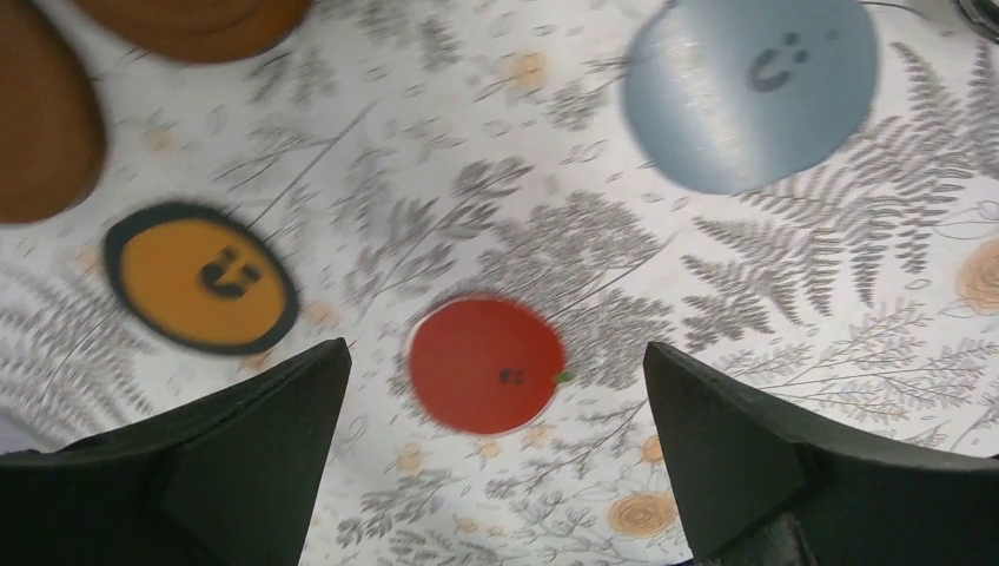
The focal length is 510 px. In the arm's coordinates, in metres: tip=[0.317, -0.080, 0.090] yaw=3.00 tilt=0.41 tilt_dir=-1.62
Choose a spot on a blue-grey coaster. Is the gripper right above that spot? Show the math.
Blue-grey coaster: pixel (751, 81)
Spot straight below the gripper: (504, 246)
Offset right in the picture ≈ 0.090 m
Offset up in the picture ≈ 0.068 m
Picture right, in the arm's axes = (cos(yaw), sin(yaw)) = (cos(3.00), sin(3.00)) = (-0.990, 0.141)
Picture up, in the arm's axes = (-sin(yaw), cos(yaw)) = (-0.141, -0.990)
Move = offset right * picture right + offset up * picture up = 0.090 * (-0.990, 0.141) + 0.068 * (-0.141, -0.990) = (-0.099, -0.055) m
New position = tip + move = (0.317, -0.080) + (-0.099, -0.055) = (0.218, -0.135) m
Distance to move = sqrt((-0.099)^2 + (-0.055)^2) = 0.113 m
Lined up (within 0.02 m)? 0.113 >= 0.02, so no
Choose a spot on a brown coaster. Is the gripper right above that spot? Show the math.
Brown coaster: pixel (53, 144)
Spot straight below the gripper: (504, 246)
Offset right in the picture ≈ -0.180 m
Offset up in the picture ≈ 0.044 m
Picture right, in the arm's axes = (cos(yaw), sin(yaw)) = (cos(3.00), sin(3.00)) = (-0.990, 0.141)
Picture up, in the arm's axes = (-sin(yaw), cos(yaw)) = (-0.141, -0.990)
Move = offset right * picture right + offset up * picture up = -0.180 * (-0.990, 0.141) + 0.044 * (-0.141, -0.990) = (0.172, -0.069) m
New position = tip + move = (0.317, -0.080) + (0.172, -0.069) = (0.489, -0.149) m
Distance to move = sqrt(0.172^2 + (-0.069)^2) = 0.185 m
Lined up (within 0.02 m)? 0.185 >= 0.02, so no
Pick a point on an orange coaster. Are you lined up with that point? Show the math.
Orange coaster: pixel (487, 356)
Spot straight below the gripper: (504, 246)
Offset right in the picture ≈ -0.008 m
Offset up in the picture ≈ -0.060 m
Picture right, in the arm's axes = (cos(yaw), sin(yaw)) = (cos(3.00), sin(3.00)) = (-0.990, 0.141)
Picture up, in the arm's axes = (-sin(yaw), cos(yaw)) = (-0.141, -0.990)
Move = offset right * picture right + offset up * picture up = -0.008 * (-0.990, 0.141) + (-0.060) * (-0.141, -0.990) = (0.016, 0.058) m
New position = tip + move = (0.317, -0.080) + (0.016, 0.058) = (0.333, -0.022) m
Distance to move = sqrt(0.016^2 + 0.058^2) = 0.060 m
Lined up (within 0.02 m)? 0.060 >= 0.02, so no
